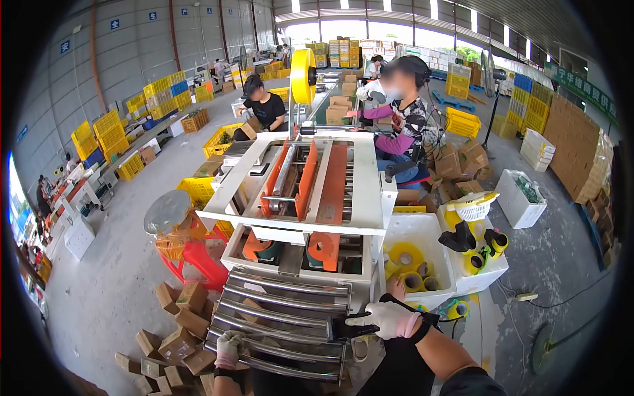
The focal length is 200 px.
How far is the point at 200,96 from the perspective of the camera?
691.4 cm

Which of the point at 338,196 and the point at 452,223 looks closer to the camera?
the point at 338,196

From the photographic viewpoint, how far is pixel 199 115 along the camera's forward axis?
375.4 cm

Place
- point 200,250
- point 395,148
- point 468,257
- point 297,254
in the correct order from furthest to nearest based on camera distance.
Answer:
1. point 395,148
2. point 200,250
3. point 468,257
4. point 297,254

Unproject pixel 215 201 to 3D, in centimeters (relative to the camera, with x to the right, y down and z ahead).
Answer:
(-32.9, 3.0, 57.9)

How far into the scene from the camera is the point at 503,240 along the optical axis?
72.9 cm

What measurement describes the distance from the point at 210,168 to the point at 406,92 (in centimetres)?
159.4

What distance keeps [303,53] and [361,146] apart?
1.390 feet

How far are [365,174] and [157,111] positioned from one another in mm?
6560

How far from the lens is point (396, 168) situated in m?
0.591

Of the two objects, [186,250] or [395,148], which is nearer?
[186,250]

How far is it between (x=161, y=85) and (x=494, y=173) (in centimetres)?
791.9

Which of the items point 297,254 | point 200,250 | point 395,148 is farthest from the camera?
point 395,148

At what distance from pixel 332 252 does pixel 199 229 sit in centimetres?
74.0

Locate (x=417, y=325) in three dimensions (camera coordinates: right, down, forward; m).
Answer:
(0.198, 0.272, 0.309)

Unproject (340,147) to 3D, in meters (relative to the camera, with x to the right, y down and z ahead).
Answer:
(0.110, -0.232, 1.046)

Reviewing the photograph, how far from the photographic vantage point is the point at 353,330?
1.230 feet

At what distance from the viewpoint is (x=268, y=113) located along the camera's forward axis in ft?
6.603

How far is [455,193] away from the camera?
158.7cm

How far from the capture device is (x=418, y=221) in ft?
3.531

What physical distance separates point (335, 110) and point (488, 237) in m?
1.580

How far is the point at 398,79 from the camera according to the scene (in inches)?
42.02

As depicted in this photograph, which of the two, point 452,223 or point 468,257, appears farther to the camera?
point 452,223
